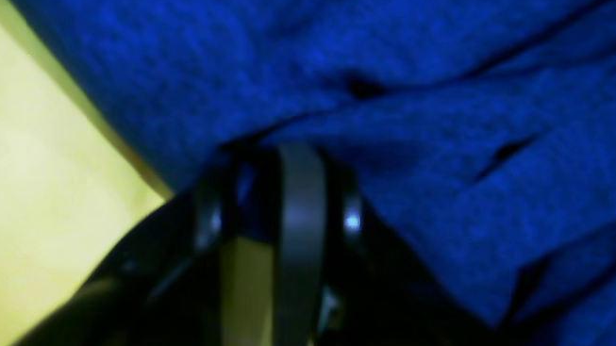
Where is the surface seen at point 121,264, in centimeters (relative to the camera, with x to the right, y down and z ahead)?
(-3.0, 1.5, 8.1)

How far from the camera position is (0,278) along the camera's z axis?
0.106 metres

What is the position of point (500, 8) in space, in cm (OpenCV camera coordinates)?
(5.3, -4.5, 14.9)

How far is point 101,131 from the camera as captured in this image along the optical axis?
0.118 metres

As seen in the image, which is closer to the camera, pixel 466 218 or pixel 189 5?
pixel 189 5

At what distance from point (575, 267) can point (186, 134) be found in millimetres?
118

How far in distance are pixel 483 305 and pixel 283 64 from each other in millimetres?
89

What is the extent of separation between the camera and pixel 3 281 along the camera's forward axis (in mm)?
106

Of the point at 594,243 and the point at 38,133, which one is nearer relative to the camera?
the point at 38,133

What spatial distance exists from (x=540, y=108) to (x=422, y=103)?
38 mm

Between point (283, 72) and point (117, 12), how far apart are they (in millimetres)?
39

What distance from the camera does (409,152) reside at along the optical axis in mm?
139

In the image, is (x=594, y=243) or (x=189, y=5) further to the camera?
(x=594, y=243)

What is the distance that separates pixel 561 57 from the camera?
15.4cm

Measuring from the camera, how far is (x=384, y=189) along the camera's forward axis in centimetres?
13.9

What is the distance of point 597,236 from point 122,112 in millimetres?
137

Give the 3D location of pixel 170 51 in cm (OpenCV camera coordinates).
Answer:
(-2.9, -2.5, 10.9)

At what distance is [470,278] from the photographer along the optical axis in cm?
14.6

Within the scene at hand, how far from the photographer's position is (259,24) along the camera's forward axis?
114 millimetres

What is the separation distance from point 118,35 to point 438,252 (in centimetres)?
9.8

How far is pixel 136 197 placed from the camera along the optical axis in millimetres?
121
